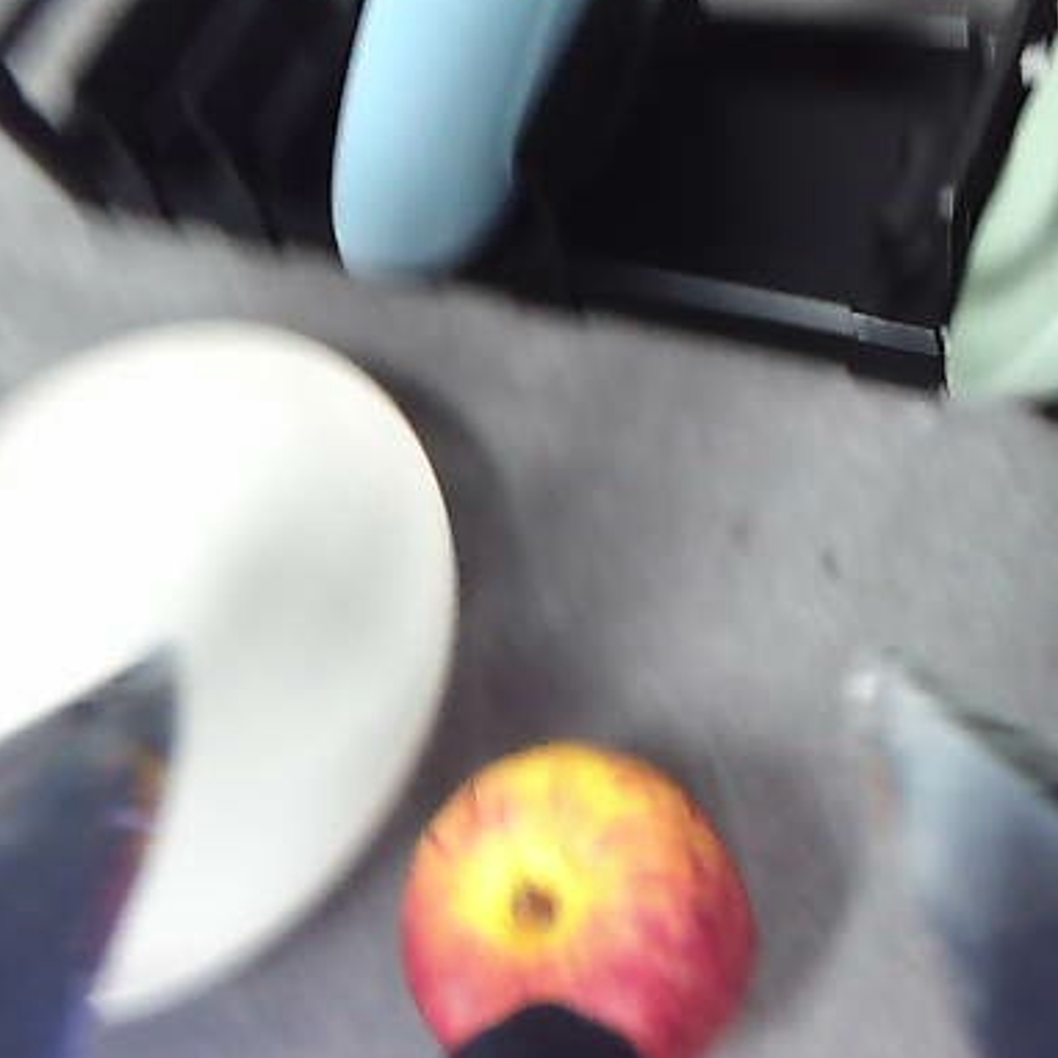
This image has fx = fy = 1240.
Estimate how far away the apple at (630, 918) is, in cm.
25.0
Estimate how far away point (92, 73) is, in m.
0.408
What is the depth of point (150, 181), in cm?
44.2
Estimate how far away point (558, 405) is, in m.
0.372
